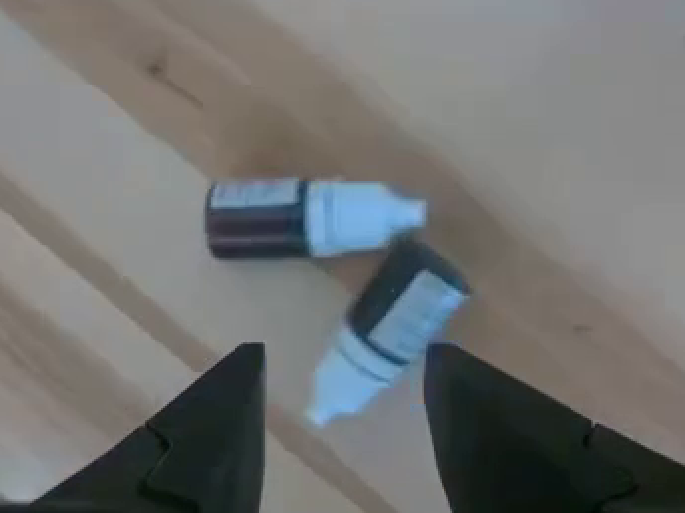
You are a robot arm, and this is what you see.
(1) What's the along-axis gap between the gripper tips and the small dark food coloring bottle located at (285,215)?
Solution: Approximately 0.041 metres.
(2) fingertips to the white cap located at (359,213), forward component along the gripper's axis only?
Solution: Something like 0.041 metres.
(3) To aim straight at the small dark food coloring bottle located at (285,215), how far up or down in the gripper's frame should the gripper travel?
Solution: A correction of 0.014 metres up.
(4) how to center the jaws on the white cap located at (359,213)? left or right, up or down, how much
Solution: 0.006 metres to the right and 0.014 metres up, roughly.
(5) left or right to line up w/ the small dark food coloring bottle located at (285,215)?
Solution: That's left.
